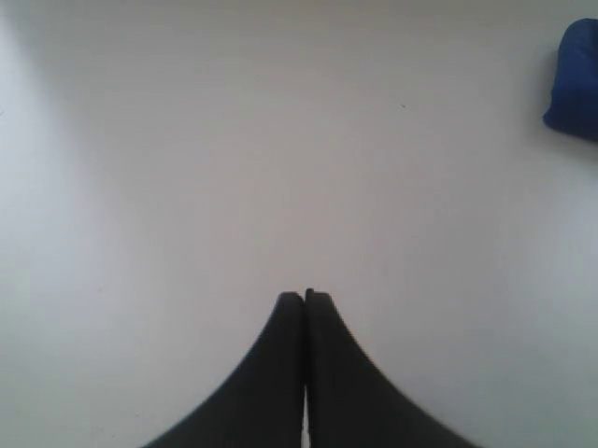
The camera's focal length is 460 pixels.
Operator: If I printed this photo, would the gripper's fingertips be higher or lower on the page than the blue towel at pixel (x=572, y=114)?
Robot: lower
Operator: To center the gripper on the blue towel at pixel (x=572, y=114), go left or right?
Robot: right
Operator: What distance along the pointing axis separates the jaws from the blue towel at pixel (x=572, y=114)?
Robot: 24 centimeters
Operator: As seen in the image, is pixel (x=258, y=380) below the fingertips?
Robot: yes
